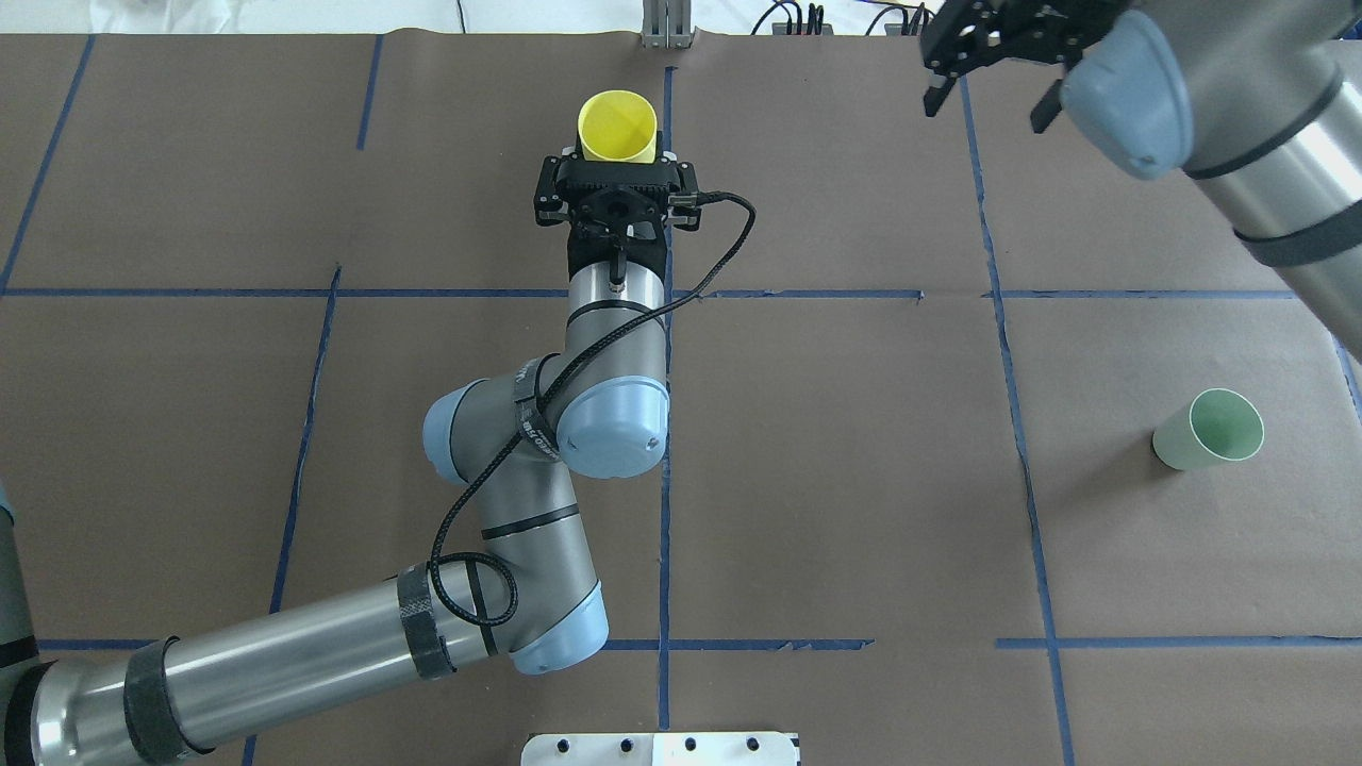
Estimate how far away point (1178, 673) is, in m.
0.754
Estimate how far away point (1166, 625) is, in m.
0.765
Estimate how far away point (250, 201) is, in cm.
93.6
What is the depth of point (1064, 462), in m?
0.827
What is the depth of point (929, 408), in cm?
85.1
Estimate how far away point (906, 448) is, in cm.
83.0
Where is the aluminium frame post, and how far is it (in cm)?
(667, 25), 99.3 cm
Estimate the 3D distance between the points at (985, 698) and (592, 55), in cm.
92.0
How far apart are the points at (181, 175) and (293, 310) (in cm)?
25.1
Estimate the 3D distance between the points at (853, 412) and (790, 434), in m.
0.080
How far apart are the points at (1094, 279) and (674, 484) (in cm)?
56.9
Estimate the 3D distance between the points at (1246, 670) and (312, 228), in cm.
115.7
